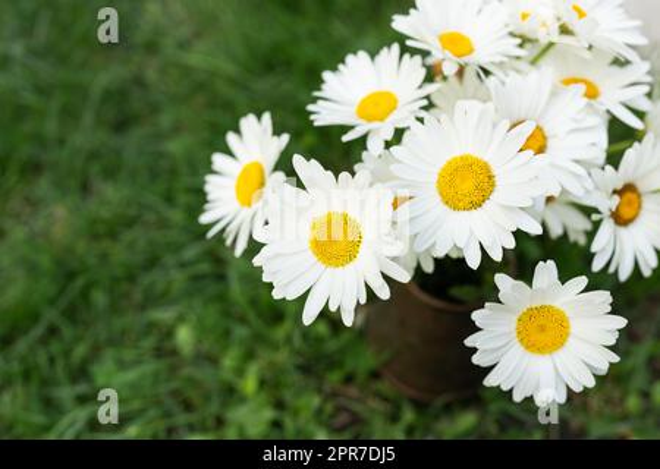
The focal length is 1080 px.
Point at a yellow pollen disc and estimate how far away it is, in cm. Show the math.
Location: (465, 182)
Opposite edges: (440, 195), (492, 169)
Apparent size = sqrt((492 - 440)^2 + (195 - 169)^2) = 58 px
Actual size ≈ 2.6 cm
Distance = focal length * actual size / apparent size = 1080 * 2.6 / 58 = 48.4 cm
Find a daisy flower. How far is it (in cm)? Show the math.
Location: (330, 241)
Opposite edges: (320, 164), (345, 324)
Apparent size = sqrt((345 - 320)^2 + (324 - 164)^2) = 162 px
Actual size ≈ 7.2 cm
Distance = focal length * actual size / apparent size = 1080 * 7.2 / 162 = 48.0 cm
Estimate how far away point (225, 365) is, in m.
0.706
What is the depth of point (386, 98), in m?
0.515
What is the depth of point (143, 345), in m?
0.729
